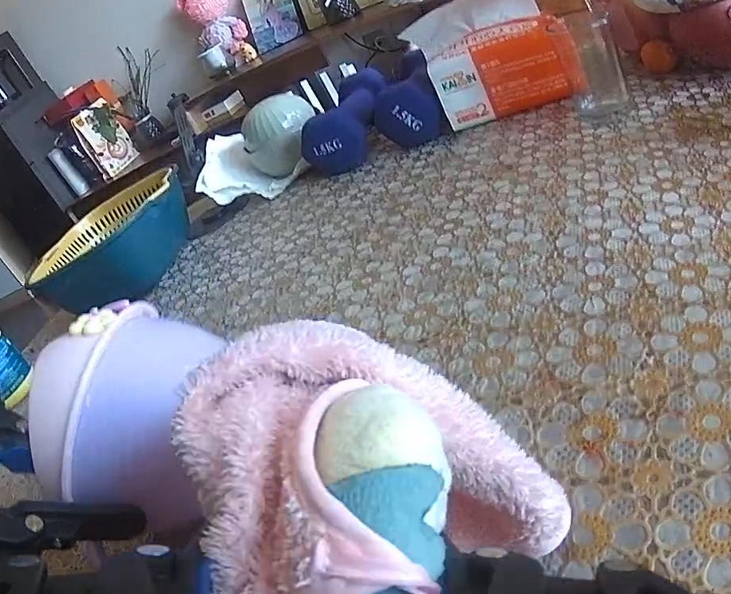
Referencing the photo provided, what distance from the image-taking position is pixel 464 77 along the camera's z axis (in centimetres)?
50.0

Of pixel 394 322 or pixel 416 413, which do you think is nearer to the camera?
pixel 416 413

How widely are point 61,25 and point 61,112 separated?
0.417 metres

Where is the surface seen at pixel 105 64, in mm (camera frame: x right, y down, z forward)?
(-1111, -1067, 2317)

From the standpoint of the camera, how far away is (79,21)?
7.215 feet

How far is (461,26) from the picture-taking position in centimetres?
50.7

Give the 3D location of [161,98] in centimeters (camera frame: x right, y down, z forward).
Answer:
(-84.6, -87.1, 234.8)

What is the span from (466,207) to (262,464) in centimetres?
33.1

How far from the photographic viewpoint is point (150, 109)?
2386 mm

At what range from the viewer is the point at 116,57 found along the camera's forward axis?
229.5 cm

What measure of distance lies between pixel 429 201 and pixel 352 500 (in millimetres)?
371

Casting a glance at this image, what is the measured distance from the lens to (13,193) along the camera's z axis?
97.14 inches

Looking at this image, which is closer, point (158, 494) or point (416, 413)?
point (416, 413)

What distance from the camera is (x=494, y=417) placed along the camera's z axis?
0.249 m

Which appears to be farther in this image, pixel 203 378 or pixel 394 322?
pixel 394 322

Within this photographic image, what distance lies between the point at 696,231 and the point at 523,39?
270mm

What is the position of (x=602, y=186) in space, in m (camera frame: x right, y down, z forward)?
(0.153, -0.075, 0.362)

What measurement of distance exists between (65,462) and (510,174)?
35.2 centimetres

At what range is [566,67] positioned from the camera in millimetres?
441

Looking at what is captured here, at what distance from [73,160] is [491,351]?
2570 millimetres

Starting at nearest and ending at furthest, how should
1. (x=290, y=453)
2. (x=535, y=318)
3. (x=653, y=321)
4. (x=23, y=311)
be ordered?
(x=290, y=453), (x=653, y=321), (x=535, y=318), (x=23, y=311)

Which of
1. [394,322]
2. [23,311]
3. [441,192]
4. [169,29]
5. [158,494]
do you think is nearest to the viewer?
[158,494]

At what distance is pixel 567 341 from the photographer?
0.871 ft
